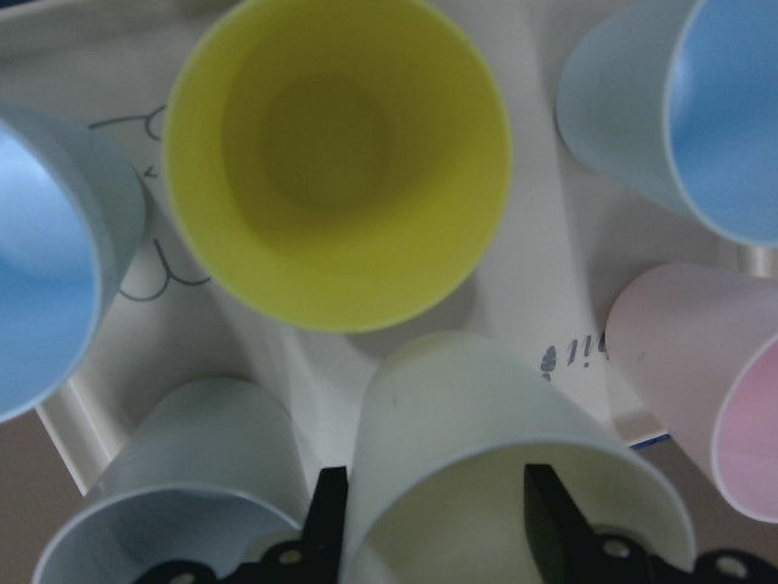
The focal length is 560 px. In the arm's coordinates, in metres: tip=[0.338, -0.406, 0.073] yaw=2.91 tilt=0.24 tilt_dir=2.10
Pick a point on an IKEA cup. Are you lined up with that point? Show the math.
IKEA cup: at (647, 110)
Going straight down, the gripper lands at: (391, 380)
Gap right in the image ≈ 0.053 m
Gap up in the image ≈ 0.104 m
Image right, in the arm's axes = (cos(yaw), sin(yaw)) = (cos(2.91), sin(2.91)) = (-0.973, 0.230)
Image up, in the arm's axes = (-sin(yaw), cos(yaw)) = (-0.230, -0.973)
Move = gap right · image right + gap up · image up = 0.053 · (-0.973, 0.230) + 0.104 · (-0.230, -0.973) = (-0.075, -0.089) m
Target = tip + move = (0.338, -0.406) + (-0.075, -0.089) = (0.263, -0.495) m
Distance to move = √((-0.075)² + (-0.089)²) = 0.116 m
Lined up (within 0.02 m)? 0.116 ≥ 0.02, so no
